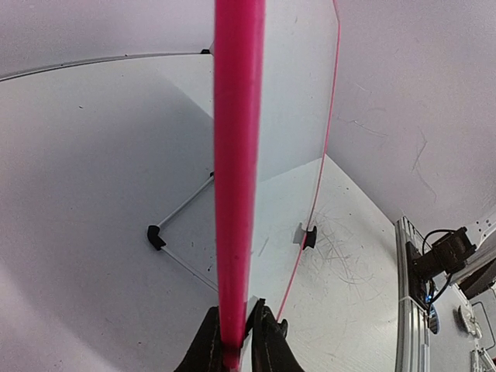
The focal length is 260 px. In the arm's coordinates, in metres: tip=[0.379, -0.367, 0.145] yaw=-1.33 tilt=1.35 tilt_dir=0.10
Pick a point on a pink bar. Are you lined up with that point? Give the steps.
Pink bar: at (235, 128)
Spot straight below the gripper: (149, 358)
Error right in the picture ≈ -0.043 m, ignoring height (the point only appears right of the landing spot because of the viewpoint)
Error up in the picture ≈ 0.001 m
Picture right, in the arm's axes = (cos(yaw), sin(yaw)) = (cos(-1.33), sin(-1.33)) = (0.238, -0.971)
Picture up, in the arm's axes = (-sin(yaw), cos(yaw)) = (0.971, 0.238)
Move = error right * picture right + error up * picture up = -0.043 * (0.238, -0.971) + 0.001 * (0.971, 0.238) = (-0.009, 0.042) m
New position = tip + move = (0.379, -0.367) + (-0.009, 0.042) = (0.370, -0.325) m
Distance to move = sqrt((-0.009)^2 + 0.042^2) = 0.043 m
Lined up (within 0.02 m)? 0.043 >= 0.02, so no
